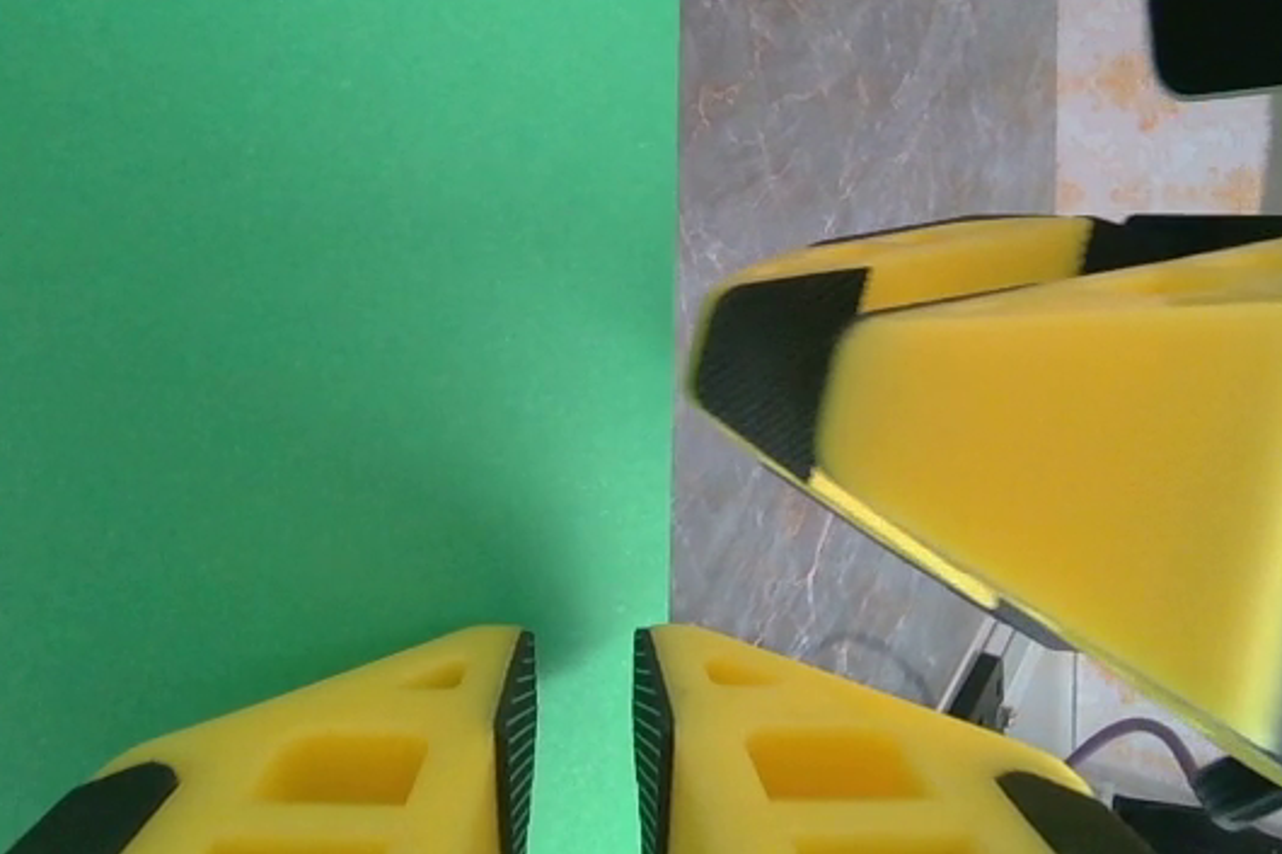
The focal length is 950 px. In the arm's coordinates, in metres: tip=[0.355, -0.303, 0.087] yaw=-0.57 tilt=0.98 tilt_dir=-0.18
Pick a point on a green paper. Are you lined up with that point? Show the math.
Green paper: pixel (240, 59)
Going straight down, the gripper lands at: (549, 654)
Gap right in the picture ≈ -0.026 m
Gap up in the picture ≈ 0.057 m
Picture right, in the arm's axes = (cos(yaw), sin(yaw)) = (cos(-0.57), sin(-0.57)) = (0.842, -0.540)
Picture up, in the arm's axes = (-sin(yaw), cos(yaw)) = (0.540, 0.842)
Move = gap right × picture right + gap up × picture up = -0.026 × (0.842, -0.540) + 0.057 × (0.540, 0.842) = (0.009, 0.062) m
New position = tip + move = (0.355, -0.303) + (0.009, 0.062) = (0.364, -0.241) m
Length of the move = √(0.009² + 0.062²) = 0.063 m
Lined up (within 0.02 m)? 0.063 ≥ 0.02, so no
